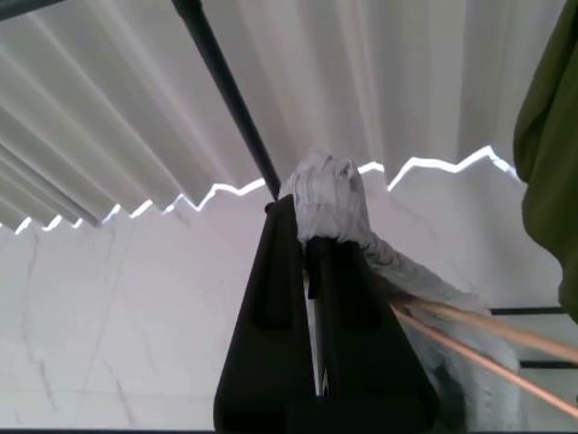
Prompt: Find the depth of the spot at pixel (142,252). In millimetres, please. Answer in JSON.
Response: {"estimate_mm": 1627}

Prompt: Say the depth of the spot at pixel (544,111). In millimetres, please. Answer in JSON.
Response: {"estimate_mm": 644}

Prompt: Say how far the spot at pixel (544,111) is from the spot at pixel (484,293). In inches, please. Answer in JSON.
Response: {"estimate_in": 26.6}

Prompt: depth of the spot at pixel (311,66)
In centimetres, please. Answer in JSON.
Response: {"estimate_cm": 112.1}

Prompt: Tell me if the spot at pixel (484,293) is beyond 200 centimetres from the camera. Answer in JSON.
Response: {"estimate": false}

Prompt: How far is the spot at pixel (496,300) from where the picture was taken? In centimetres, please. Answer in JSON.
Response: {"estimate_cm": 115.2}

